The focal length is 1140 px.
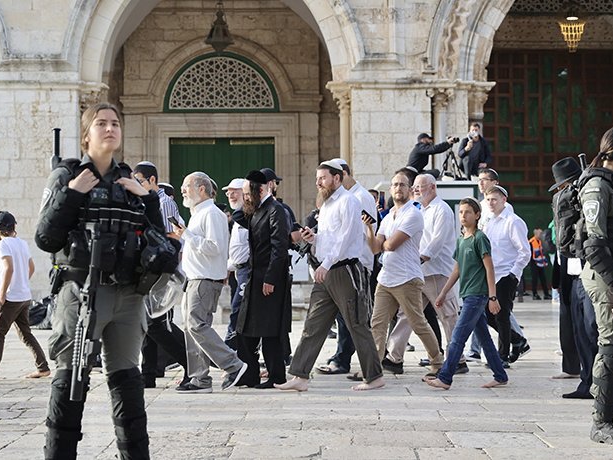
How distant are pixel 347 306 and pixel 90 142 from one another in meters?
3.89

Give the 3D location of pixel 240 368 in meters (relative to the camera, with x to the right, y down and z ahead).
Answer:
(-0.51, 1.07, 8.79)

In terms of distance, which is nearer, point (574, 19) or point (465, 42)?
point (465, 42)

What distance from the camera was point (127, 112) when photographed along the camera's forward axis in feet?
70.9

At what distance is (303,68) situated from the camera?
71.1ft

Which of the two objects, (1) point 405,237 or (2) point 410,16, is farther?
(2) point 410,16

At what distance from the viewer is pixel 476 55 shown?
56.8 feet

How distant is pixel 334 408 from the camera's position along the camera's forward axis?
25.6 feet

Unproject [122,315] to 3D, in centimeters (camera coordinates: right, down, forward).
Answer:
(-81, 38, 503)

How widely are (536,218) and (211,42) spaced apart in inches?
292

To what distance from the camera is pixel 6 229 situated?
10192 mm

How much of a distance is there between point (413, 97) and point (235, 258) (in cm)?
738

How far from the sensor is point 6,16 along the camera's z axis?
56.0 feet

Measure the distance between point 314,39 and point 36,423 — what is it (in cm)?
1534

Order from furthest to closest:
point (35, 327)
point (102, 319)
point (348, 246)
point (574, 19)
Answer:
point (574, 19)
point (35, 327)
point (348, 246)
point (102, 319)

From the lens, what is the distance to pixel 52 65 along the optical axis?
1708 centimetres

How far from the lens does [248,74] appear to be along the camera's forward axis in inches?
858

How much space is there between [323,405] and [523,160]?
15.2 m

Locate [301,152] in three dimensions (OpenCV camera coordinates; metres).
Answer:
(-0.10, -1.47, 21.67)

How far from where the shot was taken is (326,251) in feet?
29.0

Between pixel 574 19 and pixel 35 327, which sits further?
pixel 574 19

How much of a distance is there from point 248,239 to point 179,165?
1260 cm

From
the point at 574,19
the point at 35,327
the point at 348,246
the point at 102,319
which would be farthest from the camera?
the point at 574,19
